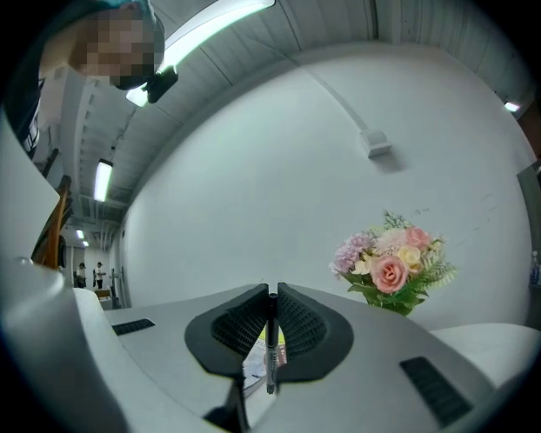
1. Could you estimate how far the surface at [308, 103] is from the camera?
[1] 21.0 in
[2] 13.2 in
[1]
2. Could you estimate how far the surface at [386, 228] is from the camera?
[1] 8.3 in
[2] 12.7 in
[1]
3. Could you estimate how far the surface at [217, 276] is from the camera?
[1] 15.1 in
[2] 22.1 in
[2]
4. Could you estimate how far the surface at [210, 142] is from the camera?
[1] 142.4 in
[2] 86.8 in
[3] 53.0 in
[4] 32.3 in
[4]
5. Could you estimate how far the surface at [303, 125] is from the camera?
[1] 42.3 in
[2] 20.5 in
[2]
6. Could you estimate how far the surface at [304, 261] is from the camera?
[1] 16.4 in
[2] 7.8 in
[1]
